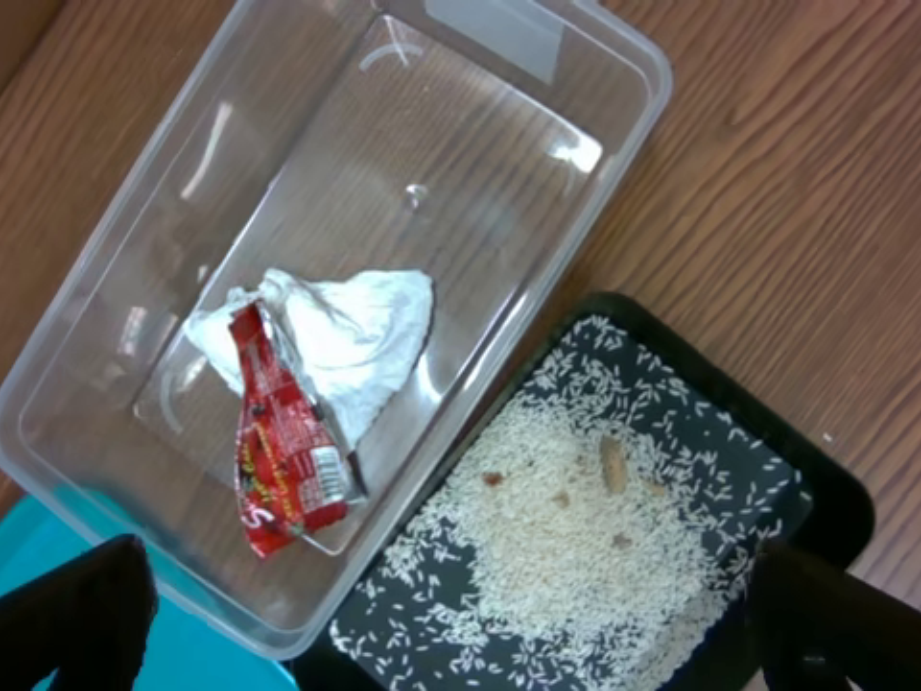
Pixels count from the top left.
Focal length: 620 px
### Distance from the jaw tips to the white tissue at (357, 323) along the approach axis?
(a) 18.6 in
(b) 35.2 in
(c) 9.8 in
(c) 9.8 in

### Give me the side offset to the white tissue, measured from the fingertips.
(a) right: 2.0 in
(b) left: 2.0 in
(b) left: 2.0 in

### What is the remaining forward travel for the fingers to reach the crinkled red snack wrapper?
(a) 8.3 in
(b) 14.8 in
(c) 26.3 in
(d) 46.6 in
(a) 8.3 in

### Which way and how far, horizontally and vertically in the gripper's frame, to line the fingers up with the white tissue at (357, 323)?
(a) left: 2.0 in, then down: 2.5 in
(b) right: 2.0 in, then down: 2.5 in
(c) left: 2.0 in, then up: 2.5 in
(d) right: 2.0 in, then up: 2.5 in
(a) left: 2.0 in, then down: 2.5 in

